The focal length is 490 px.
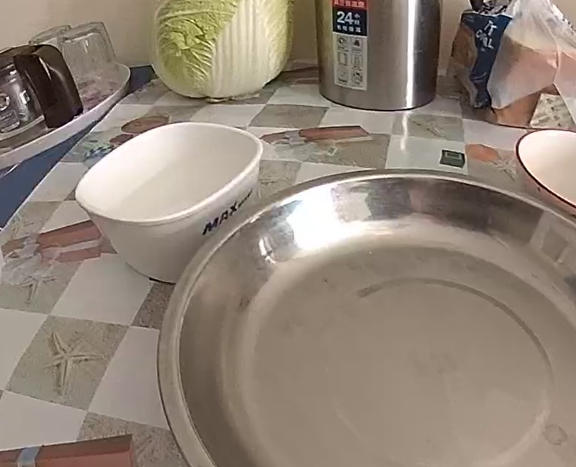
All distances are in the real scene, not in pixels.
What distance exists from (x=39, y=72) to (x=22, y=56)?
0.102ft

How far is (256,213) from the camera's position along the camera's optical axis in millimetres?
252

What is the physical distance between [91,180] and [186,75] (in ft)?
0.727

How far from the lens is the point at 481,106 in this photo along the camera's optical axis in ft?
1.474

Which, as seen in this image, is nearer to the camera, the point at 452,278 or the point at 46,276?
the point at 452,278

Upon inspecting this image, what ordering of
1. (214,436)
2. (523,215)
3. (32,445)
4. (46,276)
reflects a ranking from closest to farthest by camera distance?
(214,436) → (32,445) → (523,215) → (46,276)

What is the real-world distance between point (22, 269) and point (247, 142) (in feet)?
0.632

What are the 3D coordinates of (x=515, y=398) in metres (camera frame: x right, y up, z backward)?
(0.102, -0.069, -0.191)

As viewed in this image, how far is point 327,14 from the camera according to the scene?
45.0cm

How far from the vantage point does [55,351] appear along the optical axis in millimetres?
269

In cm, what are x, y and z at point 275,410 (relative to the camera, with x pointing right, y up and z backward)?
(-0.6, -7.3, -19.4)

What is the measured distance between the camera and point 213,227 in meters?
0.278

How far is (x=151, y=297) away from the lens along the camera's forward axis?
29.7cm

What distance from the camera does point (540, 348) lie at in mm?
210

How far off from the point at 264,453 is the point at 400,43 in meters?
0.396

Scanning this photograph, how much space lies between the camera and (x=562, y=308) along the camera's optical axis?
226mm

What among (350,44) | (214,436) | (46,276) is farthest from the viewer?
(350,44)

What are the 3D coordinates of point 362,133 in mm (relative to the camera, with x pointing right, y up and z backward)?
(66, 93, -438)

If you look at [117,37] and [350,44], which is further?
[117,37]

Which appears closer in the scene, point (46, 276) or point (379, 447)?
point (379, 447)

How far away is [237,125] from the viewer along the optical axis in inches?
18.46

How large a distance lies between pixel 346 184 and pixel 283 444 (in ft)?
0.489

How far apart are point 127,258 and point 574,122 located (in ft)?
1.396
